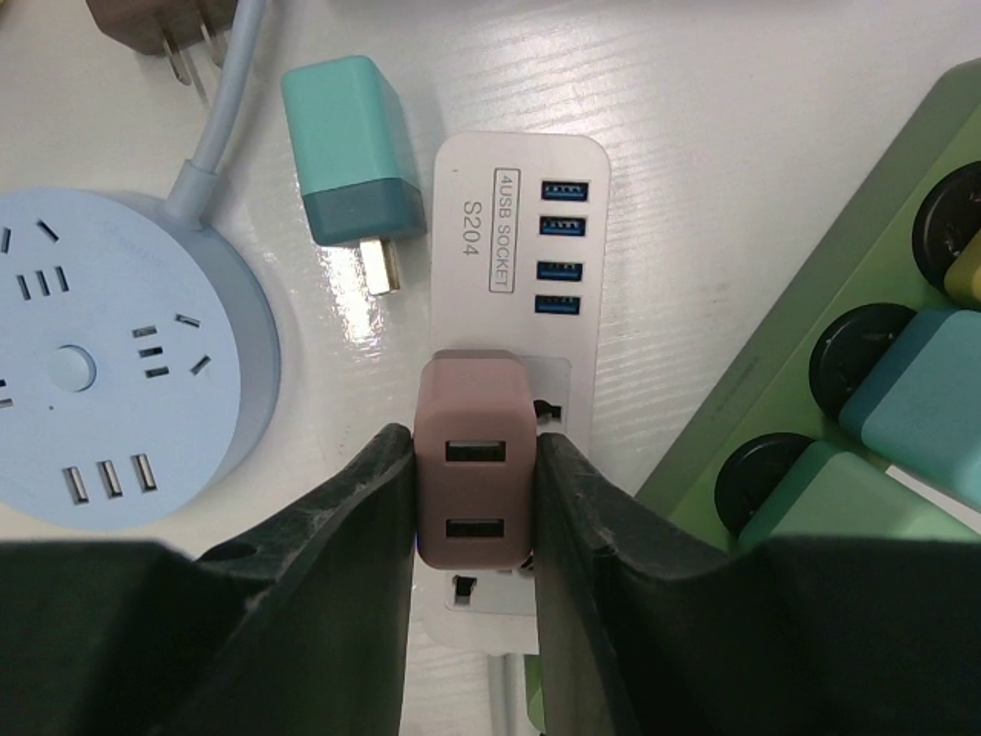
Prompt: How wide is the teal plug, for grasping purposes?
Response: 31 mm

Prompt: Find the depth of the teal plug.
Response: 153 mm

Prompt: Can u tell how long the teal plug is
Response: 61 mm

